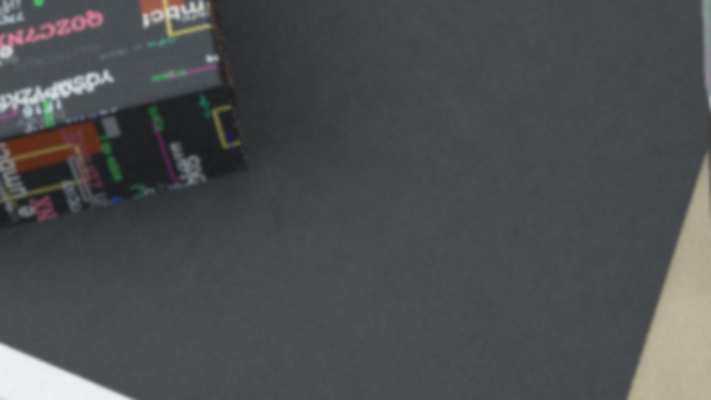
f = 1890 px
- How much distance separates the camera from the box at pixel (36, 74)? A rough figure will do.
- 0.42 meters.
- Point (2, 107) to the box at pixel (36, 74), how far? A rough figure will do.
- 0.01 meters.
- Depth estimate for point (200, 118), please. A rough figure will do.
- 0.42 meters.
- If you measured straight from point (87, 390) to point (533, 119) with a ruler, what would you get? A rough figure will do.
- 0.16 meters.
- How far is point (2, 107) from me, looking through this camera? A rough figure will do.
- 0.42 meters.
